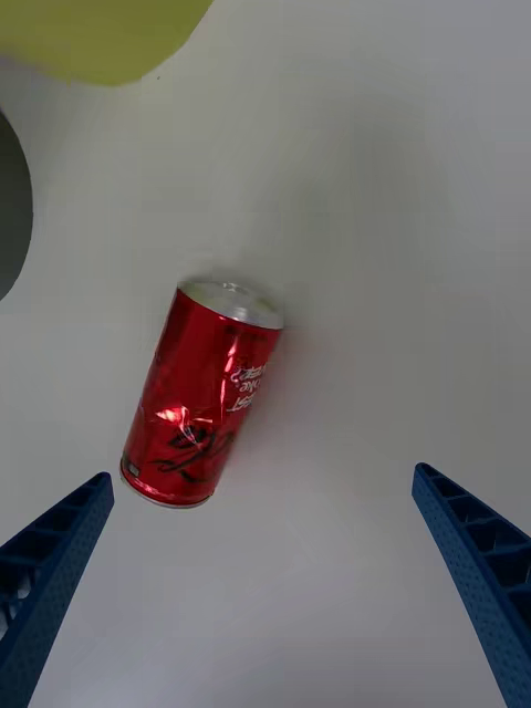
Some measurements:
What is the distance between the camera and the can at (205, 396)? (in metres) Digits only. 0.190
What's the depth of pixel (169, 657) in this frame? (in metres) Digits only. 0.285
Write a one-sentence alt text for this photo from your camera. A dented red drink can lies on its side on a pale surface in front of a gripper's two fingers.
I need to know which of pixel (201, 143) and pixel (155, 660) is farther from the camera. pixel (155, 660)
Depth estimate for pixel (496, 464), please. (in metres) Digits only. 0.185
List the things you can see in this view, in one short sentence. I can see a red drink can, two blue gripper fingers, part of a yellow-green object and part of a dark grey rounded object on a pale surface.
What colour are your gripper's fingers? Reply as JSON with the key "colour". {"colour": "blue"}
